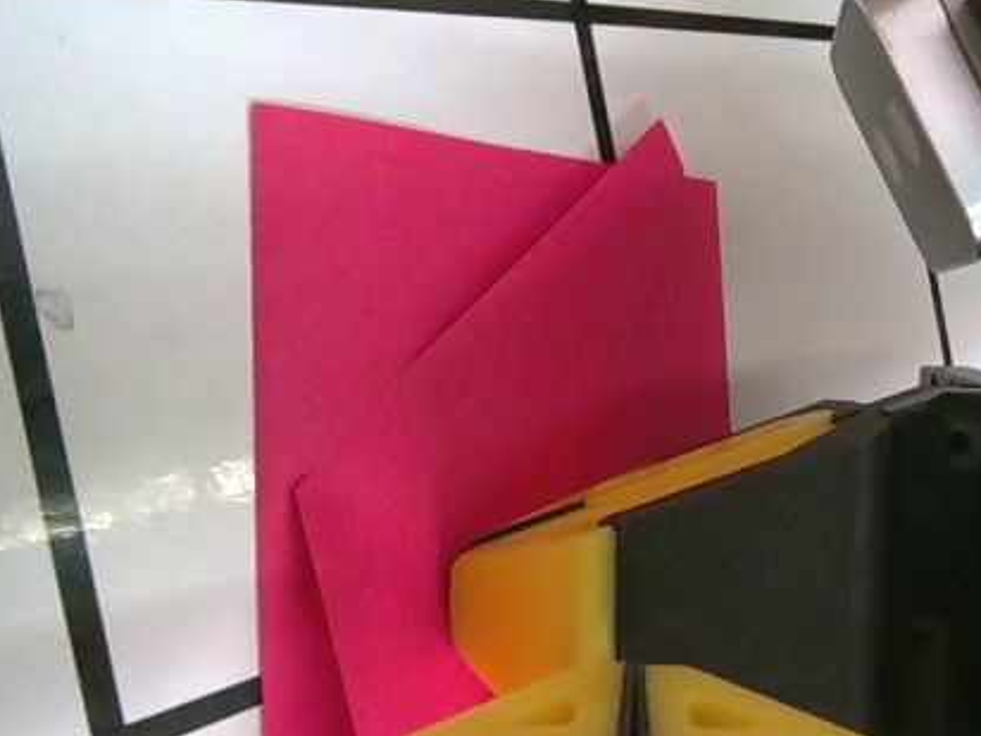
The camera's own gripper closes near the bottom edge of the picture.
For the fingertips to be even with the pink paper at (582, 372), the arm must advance 82 millimetres.
